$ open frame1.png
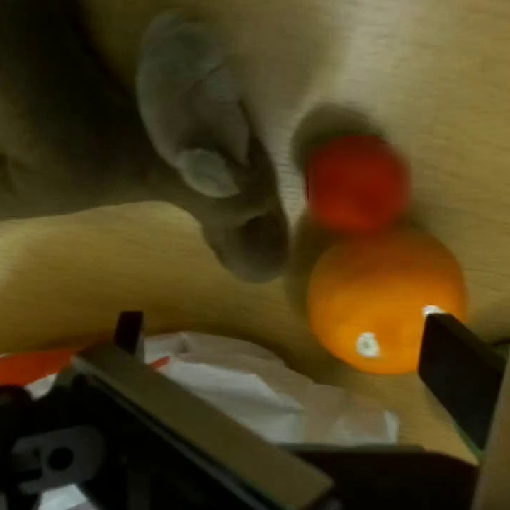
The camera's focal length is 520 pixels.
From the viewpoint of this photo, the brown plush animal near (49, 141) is 20.2 centimetres away.
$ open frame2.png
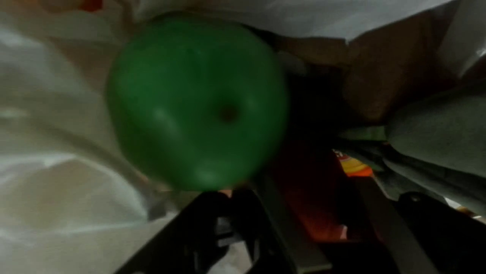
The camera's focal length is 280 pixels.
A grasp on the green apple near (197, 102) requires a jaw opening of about 7.3 centimetres.
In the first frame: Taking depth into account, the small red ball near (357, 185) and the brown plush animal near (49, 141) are 12.7 centimetres apart.
